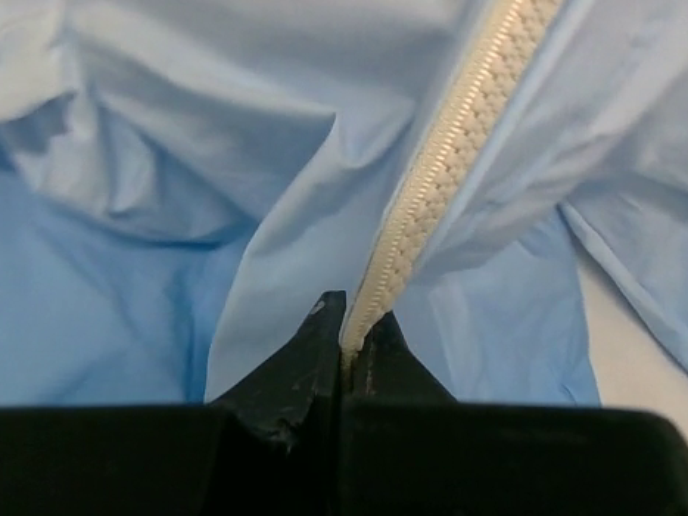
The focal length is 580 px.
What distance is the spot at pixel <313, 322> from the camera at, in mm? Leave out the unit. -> 124
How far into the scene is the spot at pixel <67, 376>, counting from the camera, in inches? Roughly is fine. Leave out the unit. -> 10
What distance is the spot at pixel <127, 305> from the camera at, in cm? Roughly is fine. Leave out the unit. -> 29
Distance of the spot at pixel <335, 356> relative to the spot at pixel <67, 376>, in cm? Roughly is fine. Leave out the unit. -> 21
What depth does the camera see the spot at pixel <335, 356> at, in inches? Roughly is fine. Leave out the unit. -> 4
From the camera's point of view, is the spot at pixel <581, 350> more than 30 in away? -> No
